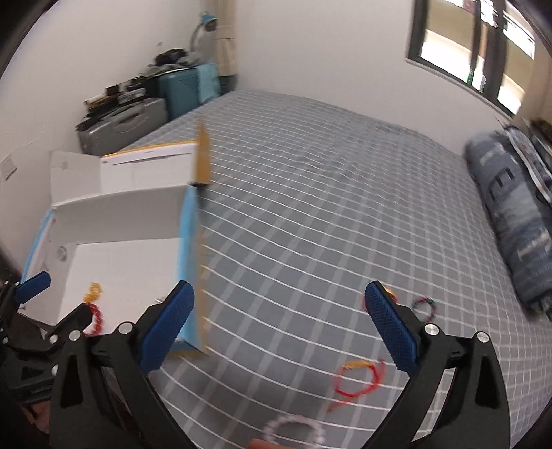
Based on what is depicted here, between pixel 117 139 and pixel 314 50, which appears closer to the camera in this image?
pixel 117 139

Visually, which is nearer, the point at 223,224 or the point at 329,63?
the point at 223,224

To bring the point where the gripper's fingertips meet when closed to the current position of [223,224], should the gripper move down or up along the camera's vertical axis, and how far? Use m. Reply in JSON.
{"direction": "up", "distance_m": 0.038}

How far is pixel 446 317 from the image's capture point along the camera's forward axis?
0.29m

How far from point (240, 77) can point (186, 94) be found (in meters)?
0.41

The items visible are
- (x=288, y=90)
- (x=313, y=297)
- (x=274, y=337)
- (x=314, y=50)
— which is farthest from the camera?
(x=288, y=90)

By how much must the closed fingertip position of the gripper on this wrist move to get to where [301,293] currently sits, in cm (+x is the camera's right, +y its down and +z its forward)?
(3.0, 7.3, 20.0)

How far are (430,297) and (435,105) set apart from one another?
0.98 metres

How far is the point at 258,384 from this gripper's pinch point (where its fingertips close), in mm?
202

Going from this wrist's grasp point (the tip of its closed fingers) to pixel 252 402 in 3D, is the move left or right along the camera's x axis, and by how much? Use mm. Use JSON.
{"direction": "left", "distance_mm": 40}

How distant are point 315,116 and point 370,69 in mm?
409

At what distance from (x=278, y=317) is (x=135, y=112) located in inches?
39.68

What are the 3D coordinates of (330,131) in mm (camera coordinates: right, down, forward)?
(211, -407, 839)

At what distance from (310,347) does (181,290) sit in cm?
23.8

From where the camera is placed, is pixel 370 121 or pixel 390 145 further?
pixel 370 121

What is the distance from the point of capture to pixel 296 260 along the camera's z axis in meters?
0.38

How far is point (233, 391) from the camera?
0.21 m

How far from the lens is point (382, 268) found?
0.38 m

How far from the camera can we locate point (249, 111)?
917 millimetres

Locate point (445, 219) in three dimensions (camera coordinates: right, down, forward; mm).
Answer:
(514, -17, 524)

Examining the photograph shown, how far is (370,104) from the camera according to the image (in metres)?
0.91

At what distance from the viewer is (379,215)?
1.646 ft

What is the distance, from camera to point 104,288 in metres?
0.28

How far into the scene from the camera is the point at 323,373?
0.24 m

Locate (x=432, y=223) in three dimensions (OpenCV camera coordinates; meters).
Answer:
(0.441, -0.005, 0.507)

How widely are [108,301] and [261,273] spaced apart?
290 mm

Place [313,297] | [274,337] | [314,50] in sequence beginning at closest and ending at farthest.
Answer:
[274,337] < [313,297] < [314,50]
